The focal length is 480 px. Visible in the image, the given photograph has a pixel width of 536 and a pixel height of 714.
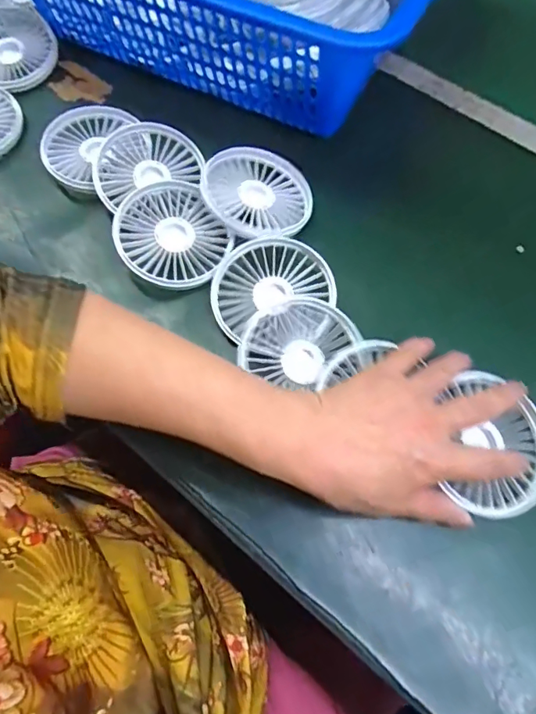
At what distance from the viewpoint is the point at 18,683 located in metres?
0.172

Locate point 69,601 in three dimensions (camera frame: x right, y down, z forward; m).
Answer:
(-0.088, 0.109, 0.208)

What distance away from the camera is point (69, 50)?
468 millimetres

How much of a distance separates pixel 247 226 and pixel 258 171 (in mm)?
68

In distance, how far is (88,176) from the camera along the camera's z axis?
398mm

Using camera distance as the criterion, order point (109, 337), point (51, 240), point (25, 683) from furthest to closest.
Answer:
point (51, 240) > point (109, 337) > point (25, 683)

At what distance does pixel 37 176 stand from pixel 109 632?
0.356 meters

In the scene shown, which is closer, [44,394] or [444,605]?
[44,394]

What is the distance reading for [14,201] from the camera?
0.400 m

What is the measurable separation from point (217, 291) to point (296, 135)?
177 mm

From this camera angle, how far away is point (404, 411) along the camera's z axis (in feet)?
0.892

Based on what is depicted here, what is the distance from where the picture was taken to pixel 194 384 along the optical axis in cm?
26.3

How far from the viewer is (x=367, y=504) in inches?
10.51

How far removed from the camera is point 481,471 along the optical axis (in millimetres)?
283

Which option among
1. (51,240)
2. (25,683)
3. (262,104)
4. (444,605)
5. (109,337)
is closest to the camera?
(25,683)

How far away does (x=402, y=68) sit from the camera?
0.478 meters

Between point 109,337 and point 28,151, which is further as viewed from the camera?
point 28,151

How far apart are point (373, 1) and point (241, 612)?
0.529 meters

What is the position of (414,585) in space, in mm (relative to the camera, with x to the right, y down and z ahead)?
(94, 147, 308)

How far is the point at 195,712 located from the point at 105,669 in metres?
0.086

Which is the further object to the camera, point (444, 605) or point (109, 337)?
point (444, 605)

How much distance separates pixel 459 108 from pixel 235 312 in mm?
294

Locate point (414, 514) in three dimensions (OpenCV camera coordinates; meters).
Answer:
(0.087, 0.094, 0.288)
